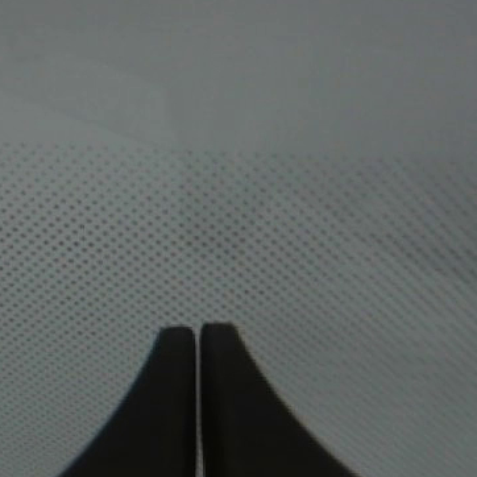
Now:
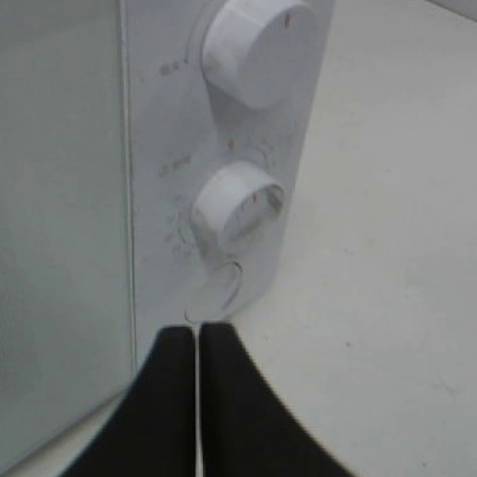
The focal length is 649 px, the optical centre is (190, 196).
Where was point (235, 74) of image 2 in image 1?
out of view
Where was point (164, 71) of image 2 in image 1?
out of view
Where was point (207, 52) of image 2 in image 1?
out of view
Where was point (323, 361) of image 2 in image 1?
out of view
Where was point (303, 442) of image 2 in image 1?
on the gripper
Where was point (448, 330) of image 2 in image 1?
out of view
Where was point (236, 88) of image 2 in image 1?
out of view
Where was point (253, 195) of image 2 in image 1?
out of view
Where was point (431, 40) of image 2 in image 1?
out of view
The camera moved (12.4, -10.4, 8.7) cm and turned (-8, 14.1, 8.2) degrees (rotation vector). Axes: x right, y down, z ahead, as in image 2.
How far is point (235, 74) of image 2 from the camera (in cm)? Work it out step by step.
Same point in image 1: out of view, so can't triangulate
Depth: about 20.3 cm
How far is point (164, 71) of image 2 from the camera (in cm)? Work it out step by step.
Same point in image 1: out of view, so can't triangulate
Depth: about 20.3 cm
